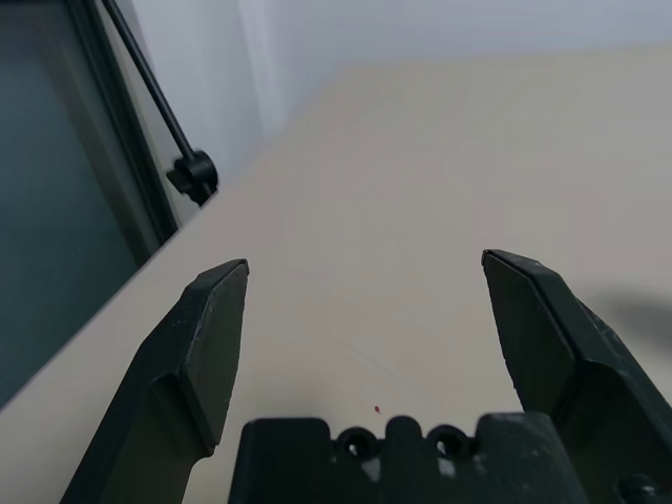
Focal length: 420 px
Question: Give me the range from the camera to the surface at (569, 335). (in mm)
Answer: It's roughly 80 millimeters from the lens.

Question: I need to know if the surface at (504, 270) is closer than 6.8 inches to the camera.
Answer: yep

